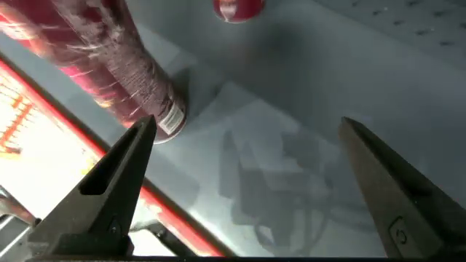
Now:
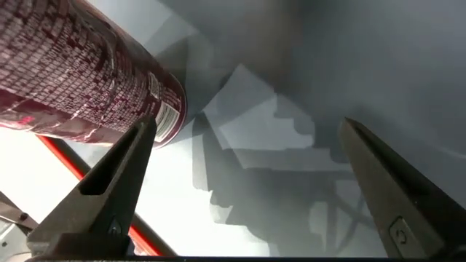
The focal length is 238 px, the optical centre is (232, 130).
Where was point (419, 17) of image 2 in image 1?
[337, 39]
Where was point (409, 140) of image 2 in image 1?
[336, 116]
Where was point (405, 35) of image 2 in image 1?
[328, 50]
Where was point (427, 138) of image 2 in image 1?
[347, 114]
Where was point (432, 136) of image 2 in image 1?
[351, 112]
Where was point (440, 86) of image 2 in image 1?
[354, 80]
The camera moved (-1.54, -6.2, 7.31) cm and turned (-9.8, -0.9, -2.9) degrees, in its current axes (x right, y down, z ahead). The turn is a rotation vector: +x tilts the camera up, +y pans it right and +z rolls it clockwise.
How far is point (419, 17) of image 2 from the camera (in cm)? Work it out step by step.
Same point in image 1: (337, 39)
Lens distortion: small
Corrected for the turn = (337, 39) rotated by (9.8, 0.9, 2.9) degrees = (357, -6)
Disparity in x = 357 - 419 = -62 px
Pixels from centre = 357 - 232 = 125 px
Depth = (focal length × move right - pixels from centre × move ahead) / disparity = (238 × (-1.54) - 125 × 7.31) / (-62) = (-366.52 - 913.75) / (-62) = -1280.27 / (-62) = 20.6 cm
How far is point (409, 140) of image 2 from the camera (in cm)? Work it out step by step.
Same point in image 1: (336, 116)
Lens distortion: small
Corrected for the turn = (336, 116) rotated by (9.8, 0.9, 2.9) degrees = (345, 80)
Disparity in x = 345 - 409 = -64 px
Pixels from centre = 345 - 232 = 113 px
Depth = (focal length × move right - pixels from centre × move ahead) / disparity = (238 × (-1.54) - 113 × 7.31) / (-64) = (-366.52 - 826.03) / (-64) = -1192.55 / (-64) = 18.6 cm
